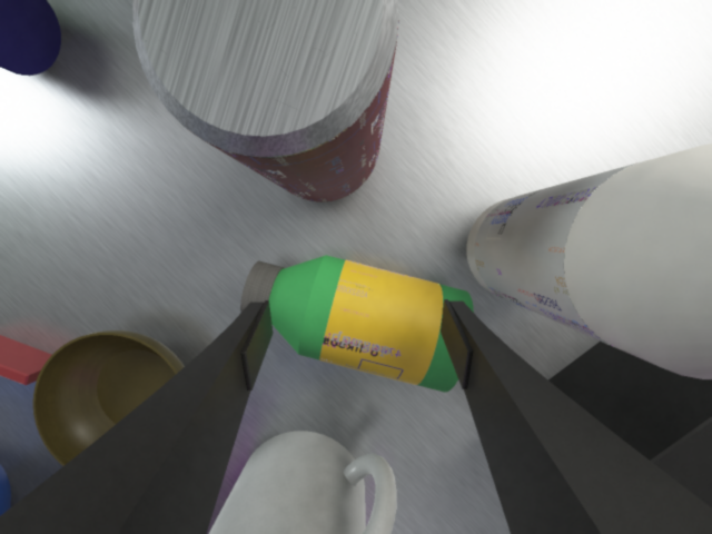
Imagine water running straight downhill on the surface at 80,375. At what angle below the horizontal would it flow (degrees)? 40°
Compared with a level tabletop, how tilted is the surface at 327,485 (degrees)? 90°
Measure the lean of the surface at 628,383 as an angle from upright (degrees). 0°
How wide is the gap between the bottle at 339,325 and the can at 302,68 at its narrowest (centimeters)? 3.0 cm
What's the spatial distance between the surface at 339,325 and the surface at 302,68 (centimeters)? 10.5 cm
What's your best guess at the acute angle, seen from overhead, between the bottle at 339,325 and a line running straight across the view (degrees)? 14°
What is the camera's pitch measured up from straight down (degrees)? 5°
